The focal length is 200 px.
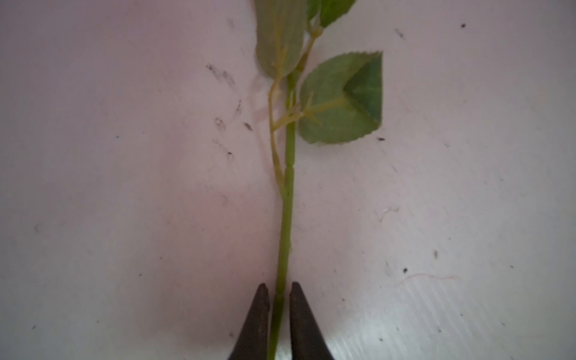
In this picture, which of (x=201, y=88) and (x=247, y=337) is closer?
(x=247, y=337)

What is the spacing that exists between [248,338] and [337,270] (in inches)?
2.07

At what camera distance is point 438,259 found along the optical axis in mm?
99

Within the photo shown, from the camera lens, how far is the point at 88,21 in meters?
0.11

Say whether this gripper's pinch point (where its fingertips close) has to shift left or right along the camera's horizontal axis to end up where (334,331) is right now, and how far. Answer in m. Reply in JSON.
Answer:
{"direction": "right", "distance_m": 0.029}

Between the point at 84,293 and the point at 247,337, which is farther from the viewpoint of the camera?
the point at 84,293

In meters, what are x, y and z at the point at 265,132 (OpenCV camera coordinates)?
(-0.006, -0.023, 0.104)

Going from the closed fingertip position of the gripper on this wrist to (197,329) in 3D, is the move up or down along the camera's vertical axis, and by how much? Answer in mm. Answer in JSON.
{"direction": "down", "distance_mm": 17}

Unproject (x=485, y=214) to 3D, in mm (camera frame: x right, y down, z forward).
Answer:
(105, 16, 101)

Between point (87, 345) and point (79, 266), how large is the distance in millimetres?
35

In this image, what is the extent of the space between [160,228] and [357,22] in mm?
144

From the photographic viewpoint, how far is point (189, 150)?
0.10 meters

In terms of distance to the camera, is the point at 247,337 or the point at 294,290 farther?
the point at 294,290

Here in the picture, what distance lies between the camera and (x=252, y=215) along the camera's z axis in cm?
10.1

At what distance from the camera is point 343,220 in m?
0.10

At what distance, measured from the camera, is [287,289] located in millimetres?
98

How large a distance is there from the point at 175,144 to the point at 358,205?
98mm

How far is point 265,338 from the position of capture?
0.07 metres

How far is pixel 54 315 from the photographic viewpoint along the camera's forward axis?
0.10m

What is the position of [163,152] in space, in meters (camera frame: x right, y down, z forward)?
(-0.058, -0.013, 0.104)

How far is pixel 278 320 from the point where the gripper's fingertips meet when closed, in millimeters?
14

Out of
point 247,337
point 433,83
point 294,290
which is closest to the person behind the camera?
point 247,337

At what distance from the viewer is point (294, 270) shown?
99mm

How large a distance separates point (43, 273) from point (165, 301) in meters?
0.06

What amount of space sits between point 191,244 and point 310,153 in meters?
0.07

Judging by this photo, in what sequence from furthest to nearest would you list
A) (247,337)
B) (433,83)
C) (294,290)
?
1. (433,83)
2. (294,290)
3. (247,337)

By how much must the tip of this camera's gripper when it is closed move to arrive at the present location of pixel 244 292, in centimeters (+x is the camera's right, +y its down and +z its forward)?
(-1.5, 0.1, 0.4)
